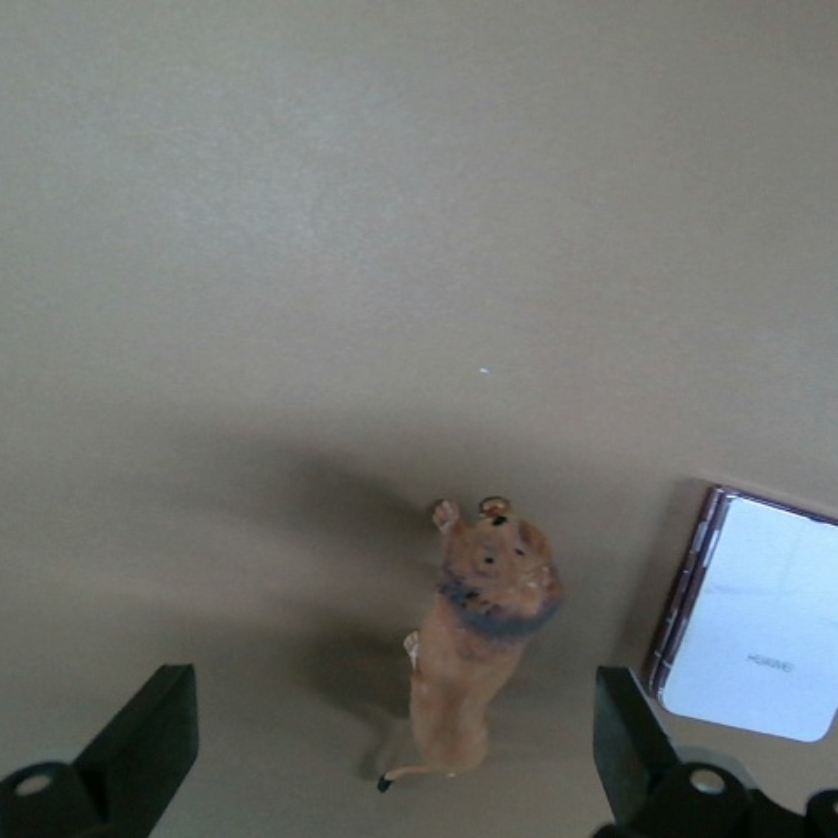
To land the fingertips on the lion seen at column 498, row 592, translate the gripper 2.5 centimetres right, 1.8 centimetres up and 1.2 centimetres forward.
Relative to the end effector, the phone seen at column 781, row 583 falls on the right.
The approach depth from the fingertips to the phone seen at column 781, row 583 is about 8.6 centimetres.
